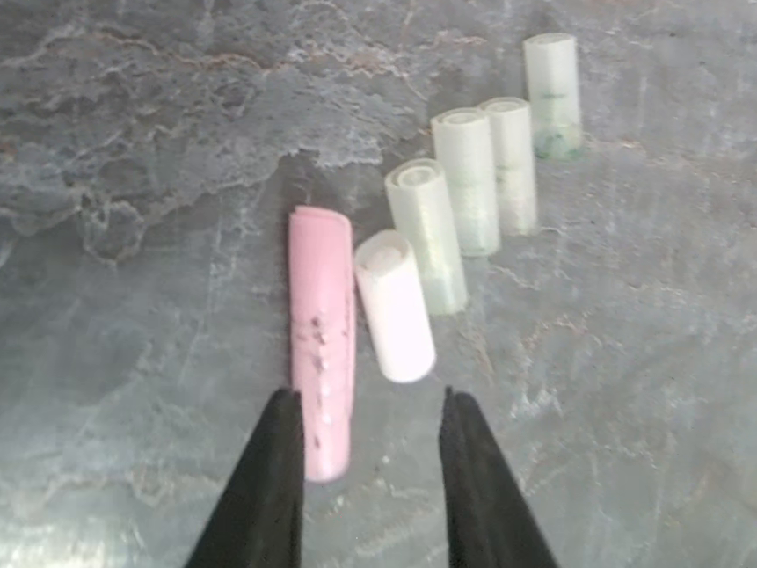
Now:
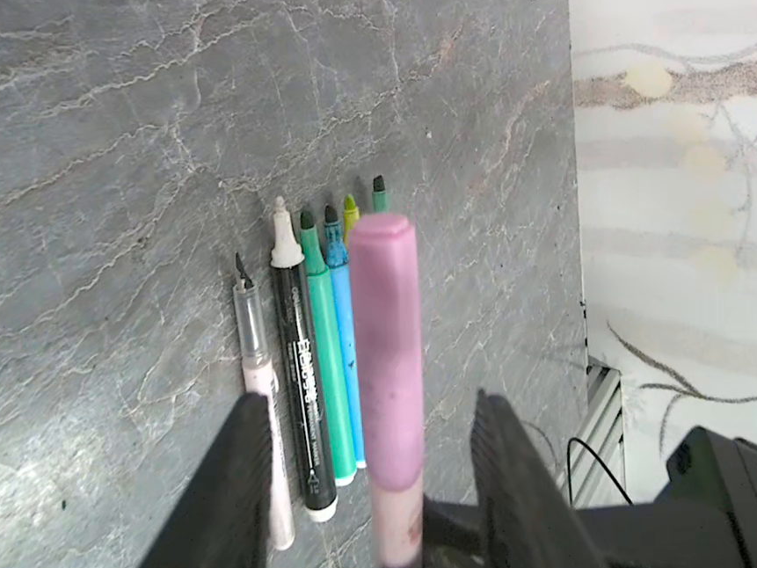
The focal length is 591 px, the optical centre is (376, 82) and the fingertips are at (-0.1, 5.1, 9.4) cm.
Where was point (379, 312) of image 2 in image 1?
out of view
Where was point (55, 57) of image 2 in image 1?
[419, 516]
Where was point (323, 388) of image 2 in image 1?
out of view
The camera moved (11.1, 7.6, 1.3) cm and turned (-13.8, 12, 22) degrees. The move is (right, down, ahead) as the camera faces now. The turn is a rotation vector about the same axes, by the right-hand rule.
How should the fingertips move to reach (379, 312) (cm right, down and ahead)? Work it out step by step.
Same point in image 1: out of view, so can't triangulate
Estimated depth ≈ 10.4 cm
Right of the camera ≈ 0.1 cm
Down from the camera ≈ 3.8 cm
Offset = (right, down, depth) − fingertips = (0.1, 3.8, 10.4) − (-0.1, 5.1, 9.4) = (0.2, -1.3, 1.0) cm
If I closed now, would that point be between the fingertips? maybe
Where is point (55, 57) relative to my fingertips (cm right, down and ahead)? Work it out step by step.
Same point in image 1: (419, 516)
Lens distortion: small
With the camera's turn undone = (419, 516) rotated by (13.8, -12, -22) degrees = (413, 306)
Disparity in x = 413 − 55 = 358 px
Pixels from centre = 413 − 376 = 37 px
Depth = (focal length × move right − pixels from centre × move ahead) ÷ disparity = (591 × 11.1 − 37 × 1.3) ÷ 358 = (6560.1 − 48.1) ÷ 358 = 6512 ÷ 358 = 18.2 cm
Right of the camera = (x − centre x) × depth ÷ focal length = (55 − 376) × 18.2 ÷ 591 = -9.9 cm
Down from the camera = (y − centre y) × depth ÷ focal length = (57 − 82) × 18.2 ÷ 591 = -0.8 cm
Offset = (right, down, depth) − fingertips = (-9.9, -0.8, 18.2) − (-0.1, 5.1, 9.4) = (-9.8, -5.9, 8.8) cm
If I closed now, would that point be between the fingertips? no
